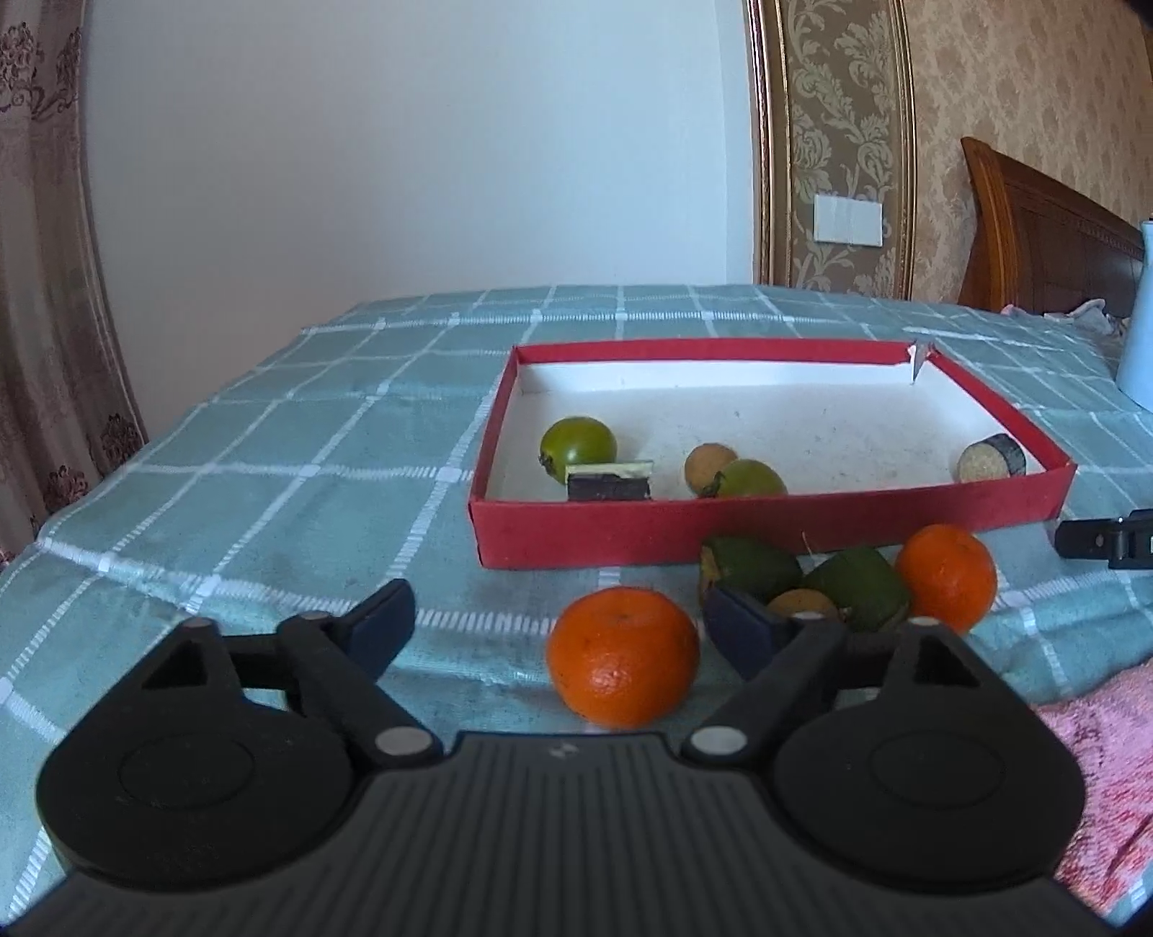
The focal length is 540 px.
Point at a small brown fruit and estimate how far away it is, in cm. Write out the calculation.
Location: (706, 460)
Edge pixels: (686, 482), (723, 445)
Size in pixels = √((723 − 686)² + (482 − 445)²) = 52 px
Real size ≈ 2.4 cm
Depth = focal length × real size / size in pixels = 540 × 2.4 / 52 = 24.9 cm
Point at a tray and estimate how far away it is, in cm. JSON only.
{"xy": [866, 444], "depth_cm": 28.6}
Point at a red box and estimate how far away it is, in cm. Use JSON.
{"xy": [518, 535], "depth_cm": 20.1}
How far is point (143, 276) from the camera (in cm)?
72.9
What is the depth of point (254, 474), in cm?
29.4
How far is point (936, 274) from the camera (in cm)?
97.5
